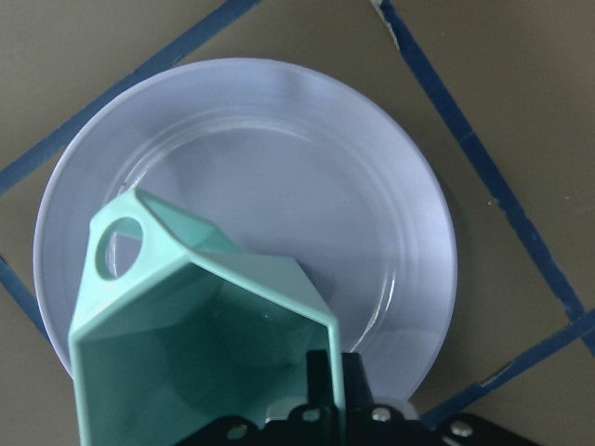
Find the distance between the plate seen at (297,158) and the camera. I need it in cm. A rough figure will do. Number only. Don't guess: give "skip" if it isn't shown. 22
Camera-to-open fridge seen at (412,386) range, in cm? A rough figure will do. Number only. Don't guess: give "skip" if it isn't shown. skip
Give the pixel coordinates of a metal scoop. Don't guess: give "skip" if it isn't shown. skip
